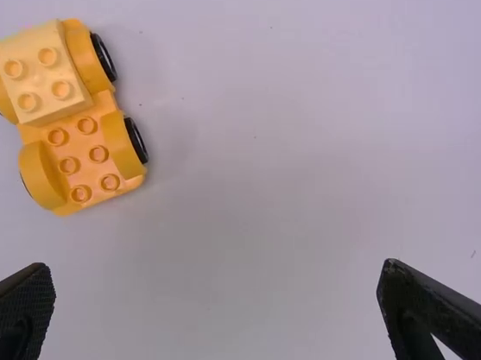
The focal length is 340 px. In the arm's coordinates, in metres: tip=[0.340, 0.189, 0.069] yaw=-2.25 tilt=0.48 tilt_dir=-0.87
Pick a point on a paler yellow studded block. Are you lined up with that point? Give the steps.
Paler yellow studded block: at (49, 75)
Going straight down, the gripper lands at: (198, 219)
Offset right in the picture ≈ -0.068 m
Offset up in the picture ≈ 0.073 m
Picture right, in the arm's axes = (cos(yaw), sin(yaw)) = (cos(-2.25), sin(-2.25)) = (-0.628, -0.778)
Picture up, in the arm's axes = (-sin(yaw), cos(yaw)) = (0.778, -0.628)
Move = offset right * picture right + offset up * picture up = -0.068 * (-0.628, -0.778) + 0.073 * (0.778, -0.628) = (0.099, 0.007) m
Goal = tip + move = (0.340, 0.189) + (0.099, 0.007) = (0.439, 0.196) m
Distance to move = sqrt(0.099^2 + 0.007^2) = 0.099 m
Lined up (within 0.02 m)? 0.099 >= 0.02, so no
